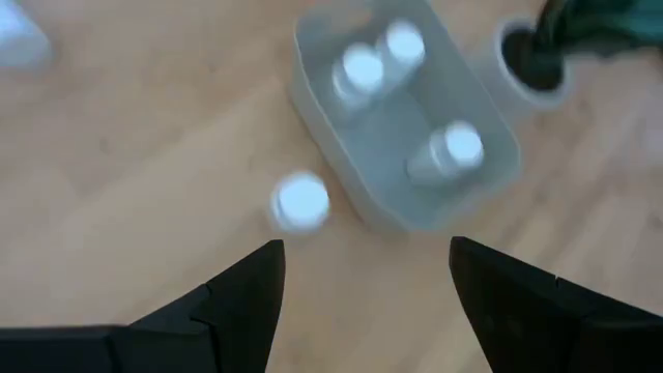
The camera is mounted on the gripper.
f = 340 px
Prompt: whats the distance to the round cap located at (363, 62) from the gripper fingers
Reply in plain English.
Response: Straight-line range from the fingertips to the round cap located at (363, 62): 20.0 centimetres.

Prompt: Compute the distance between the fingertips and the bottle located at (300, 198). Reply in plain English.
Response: The bottle located at (300, 198) lies roughly 12.9 centimetres from the fingertips.

